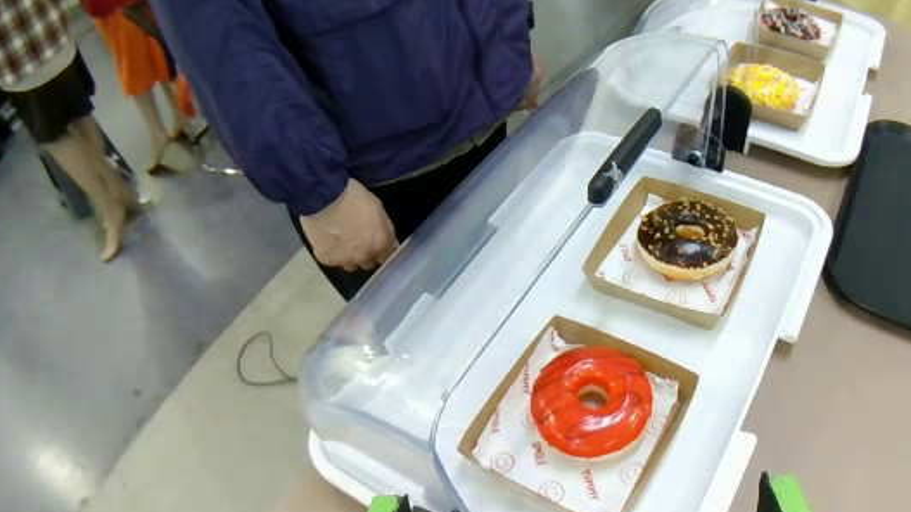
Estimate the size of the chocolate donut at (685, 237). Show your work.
Actual size ≈ 9.4 cm
Edges: (637, 239), (737, 239)
Apparent size = 737 − 637 = 100 px
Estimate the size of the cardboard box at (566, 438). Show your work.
Actual size ≈ 14.0 cm
Edges: (535, 499), (618, 339)
Apparent size = √((618 − 535)² + (499 − 339)²) = 180 px
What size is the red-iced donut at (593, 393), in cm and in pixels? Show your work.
Actual size ≈ 8.8 cm
Edges: (531, 403), (650, 403)
Apparent size = 650 − 531 = 119 px
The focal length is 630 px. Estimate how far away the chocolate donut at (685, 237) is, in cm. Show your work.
Distance = focal length × actual size / apparent size = 630 × 9.4 / 100 = 59.2 cm
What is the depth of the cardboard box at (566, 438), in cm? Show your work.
Distance = focal length × actual size / apparent size = 630 × 14.0 / 180 = 49.0 cm
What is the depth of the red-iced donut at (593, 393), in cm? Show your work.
Distance = focal length × actual size / apparent size = 630 × 8.8 / 119 = 46.6 cm
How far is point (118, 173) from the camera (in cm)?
205.8
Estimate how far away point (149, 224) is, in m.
2.17
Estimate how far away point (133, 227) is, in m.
2.17
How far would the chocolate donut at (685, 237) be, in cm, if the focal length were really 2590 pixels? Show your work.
Distance = focal length × actual size / apparent size = 2590 × 9.4 / 100 = 243.5 cm
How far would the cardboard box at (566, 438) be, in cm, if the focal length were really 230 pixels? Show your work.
Distance = focal length × actual size / apparent size = 230 × 14.0 / 180 = 17.9 cm
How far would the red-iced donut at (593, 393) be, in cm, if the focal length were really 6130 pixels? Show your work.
Distance = focal length × actual size / apparent size = 6130 × 8.8 / 119 = 453.3 cm
